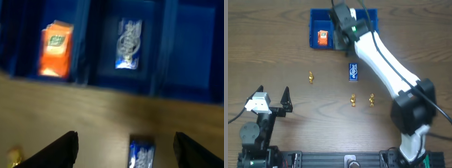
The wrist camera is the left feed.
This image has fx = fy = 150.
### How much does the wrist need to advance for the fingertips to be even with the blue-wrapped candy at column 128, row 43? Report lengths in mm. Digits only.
150

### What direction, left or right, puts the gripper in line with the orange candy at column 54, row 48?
left

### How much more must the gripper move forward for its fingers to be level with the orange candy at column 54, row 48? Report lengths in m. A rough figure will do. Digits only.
0.12

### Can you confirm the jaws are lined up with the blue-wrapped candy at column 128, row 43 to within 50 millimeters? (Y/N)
Y

